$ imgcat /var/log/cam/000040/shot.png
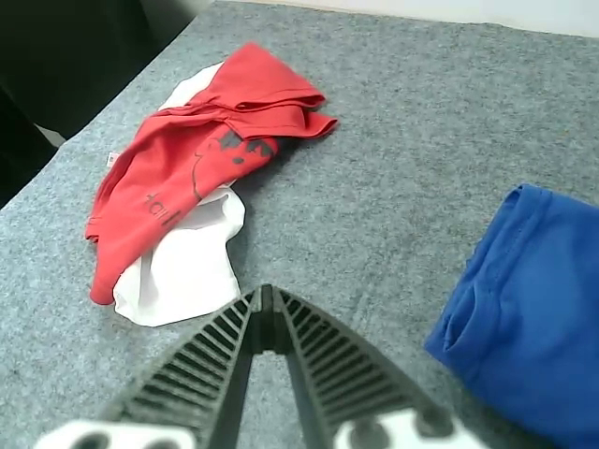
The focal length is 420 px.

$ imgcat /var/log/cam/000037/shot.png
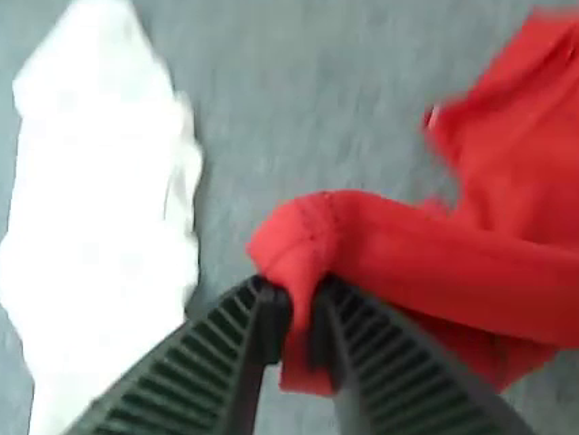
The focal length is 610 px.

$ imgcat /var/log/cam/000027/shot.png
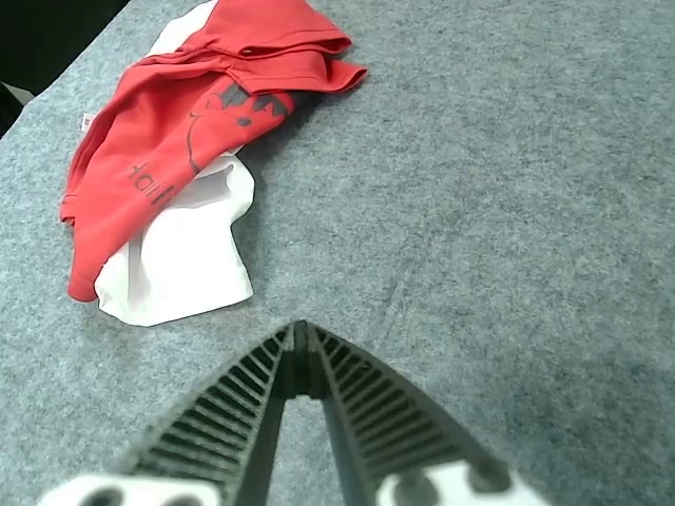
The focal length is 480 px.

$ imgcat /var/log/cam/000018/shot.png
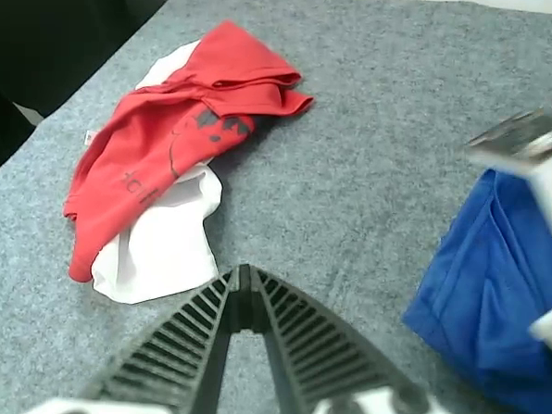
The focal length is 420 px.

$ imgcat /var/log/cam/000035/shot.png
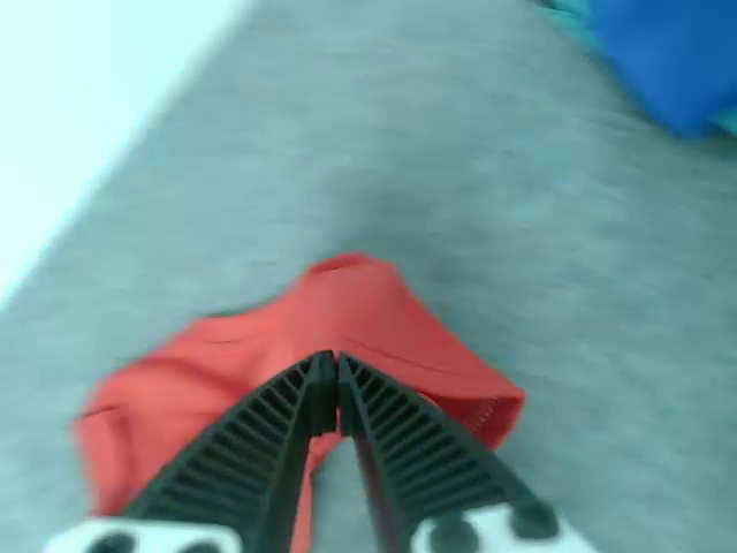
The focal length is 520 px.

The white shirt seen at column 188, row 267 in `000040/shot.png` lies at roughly 12.6 inches from the camera.
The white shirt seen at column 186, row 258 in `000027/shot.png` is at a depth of 11.7 inches.
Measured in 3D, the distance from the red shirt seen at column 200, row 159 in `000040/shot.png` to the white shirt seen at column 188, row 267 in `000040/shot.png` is 3.9 inches.
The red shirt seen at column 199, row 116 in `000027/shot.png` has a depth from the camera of 13.1 inches.
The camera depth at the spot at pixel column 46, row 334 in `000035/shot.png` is 16.4 inches.
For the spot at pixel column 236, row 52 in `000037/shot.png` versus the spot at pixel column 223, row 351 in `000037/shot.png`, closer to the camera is the spot at pixel column 223, row 351 in `000037/shot.png`.
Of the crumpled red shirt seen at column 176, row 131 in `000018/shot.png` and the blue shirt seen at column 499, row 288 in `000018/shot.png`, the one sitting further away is the crumpled red shirt.
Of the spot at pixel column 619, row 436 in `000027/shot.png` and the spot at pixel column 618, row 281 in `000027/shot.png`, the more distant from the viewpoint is the spot at pixel column 618, row 281 in `000027/shot.png`.
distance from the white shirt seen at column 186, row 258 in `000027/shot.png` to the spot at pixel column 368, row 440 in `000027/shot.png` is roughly 9.2 inches
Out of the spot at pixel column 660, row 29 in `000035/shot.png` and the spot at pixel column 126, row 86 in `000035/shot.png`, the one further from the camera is the spot at pixel column 126, row 86 in `000035/shot.png`.
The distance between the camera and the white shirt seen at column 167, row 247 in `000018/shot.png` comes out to 12.6 inches.
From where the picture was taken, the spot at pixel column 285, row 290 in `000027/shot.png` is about 11.9 inches away.
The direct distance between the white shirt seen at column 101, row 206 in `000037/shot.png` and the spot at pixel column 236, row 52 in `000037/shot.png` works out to 5.5 inches.
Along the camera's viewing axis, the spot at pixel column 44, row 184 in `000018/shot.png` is 16.4 inches out.
